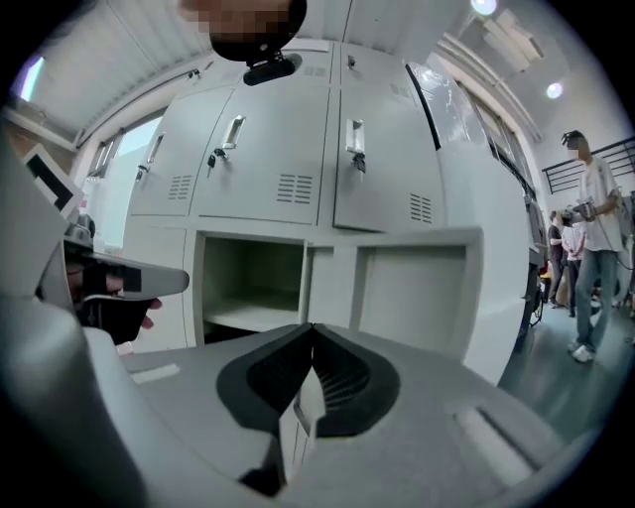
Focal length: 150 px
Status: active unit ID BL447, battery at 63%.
[request] camera to the door @ 411,293 distance pls
(Unit: millimeters)
[reply] 108 mm
[request] How far does the door @ 411,293 sit from the spot at 230,227 (millimeters)?
[reply] 309 mm
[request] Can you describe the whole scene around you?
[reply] A gripper with dark fingers points towards a bank of pale metal cabinets, with closed doors above and open compartments below. On the right, a person in a light top and jeans stands in the room, with more people further back. Bright lights and windows are visible around the edges of the round fisheye view.
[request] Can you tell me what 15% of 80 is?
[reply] It's 12.
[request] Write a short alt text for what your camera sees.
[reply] Fisheye view of a gripper in front of a bank of metal lockers, with people standing off to the right.
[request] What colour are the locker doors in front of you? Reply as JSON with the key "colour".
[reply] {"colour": "light grey"}
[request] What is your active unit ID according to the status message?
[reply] The active unit ID is BL447.
[request] Is the spot at 418,197 nearer the camera than the spot at 272,288, or is it the reverse?
[reply] the spot at 418,197
[request] Along the viewing direction, how far away is the spot at 339,197 (millimeters)?
[reply] 284 mm
